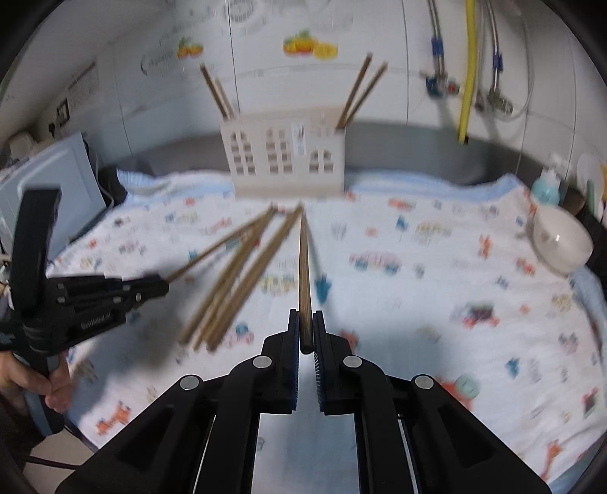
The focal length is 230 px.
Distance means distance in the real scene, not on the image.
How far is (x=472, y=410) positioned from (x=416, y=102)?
0.48 metres

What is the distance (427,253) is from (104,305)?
312 mm

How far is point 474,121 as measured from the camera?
324 mm

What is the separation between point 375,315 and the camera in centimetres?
19.2

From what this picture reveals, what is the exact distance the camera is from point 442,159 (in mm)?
378

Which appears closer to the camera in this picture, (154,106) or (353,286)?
(353,286)

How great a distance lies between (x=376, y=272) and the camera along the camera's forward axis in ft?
0.76

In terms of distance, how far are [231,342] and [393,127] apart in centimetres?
43.0

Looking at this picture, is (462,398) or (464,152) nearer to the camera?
(462,398)

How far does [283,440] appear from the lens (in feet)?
0.39

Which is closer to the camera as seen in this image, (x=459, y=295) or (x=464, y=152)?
(x=459, y=295)

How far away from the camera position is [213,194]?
0.41 meters

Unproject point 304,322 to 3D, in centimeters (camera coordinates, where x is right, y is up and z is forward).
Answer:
(0.1, -3.4, 12.3)

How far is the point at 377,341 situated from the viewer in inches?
6.79

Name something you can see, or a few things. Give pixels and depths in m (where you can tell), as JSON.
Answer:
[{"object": "teal bottle", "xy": [545, 190]}, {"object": "white bowl", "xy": [562, 243]}, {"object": "holder", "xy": [285, 160], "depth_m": 0.325}]

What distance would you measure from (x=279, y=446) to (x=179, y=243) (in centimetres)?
28.3

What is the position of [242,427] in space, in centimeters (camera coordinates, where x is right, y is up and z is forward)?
(-1.5, -4.3, 4.7)

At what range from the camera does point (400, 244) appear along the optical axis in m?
0.26
